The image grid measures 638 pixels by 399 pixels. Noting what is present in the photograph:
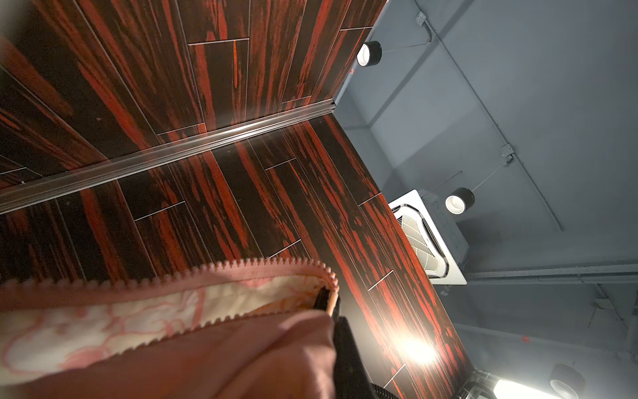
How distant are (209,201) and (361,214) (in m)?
0.454

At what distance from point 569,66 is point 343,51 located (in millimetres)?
2049

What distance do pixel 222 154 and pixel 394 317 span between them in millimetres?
691

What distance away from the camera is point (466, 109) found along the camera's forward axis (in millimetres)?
2250

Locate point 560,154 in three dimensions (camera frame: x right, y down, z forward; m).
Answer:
(1.883, -0.376, 1.824)

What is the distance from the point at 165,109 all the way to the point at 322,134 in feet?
1.508

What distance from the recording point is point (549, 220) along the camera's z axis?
2026 millimetres

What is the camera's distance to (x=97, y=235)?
19.81 inches

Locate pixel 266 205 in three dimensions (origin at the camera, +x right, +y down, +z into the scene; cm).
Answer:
(-18.0, 0.6, 65.0)

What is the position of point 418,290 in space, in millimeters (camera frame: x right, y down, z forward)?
(296, 268, 745)

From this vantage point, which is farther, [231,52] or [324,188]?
[324,188]

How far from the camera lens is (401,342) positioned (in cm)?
68.0

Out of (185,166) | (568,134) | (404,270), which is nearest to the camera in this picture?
(185,166)

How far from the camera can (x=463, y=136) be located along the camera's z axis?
2355 millimetres

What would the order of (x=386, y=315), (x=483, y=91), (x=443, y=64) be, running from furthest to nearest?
(x=443, y=64) → (x=483, y=91) → (x=386, y=315)

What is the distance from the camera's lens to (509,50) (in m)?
1.850

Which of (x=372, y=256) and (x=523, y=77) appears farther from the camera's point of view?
(x=523, y=77)

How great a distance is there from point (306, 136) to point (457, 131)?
2.222 m

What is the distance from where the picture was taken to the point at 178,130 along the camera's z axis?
561mm

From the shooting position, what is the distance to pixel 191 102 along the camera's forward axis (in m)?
0.502

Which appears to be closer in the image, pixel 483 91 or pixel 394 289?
pixel 394 289

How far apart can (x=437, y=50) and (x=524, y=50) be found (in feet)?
2.419

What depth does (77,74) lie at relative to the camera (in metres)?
0.343
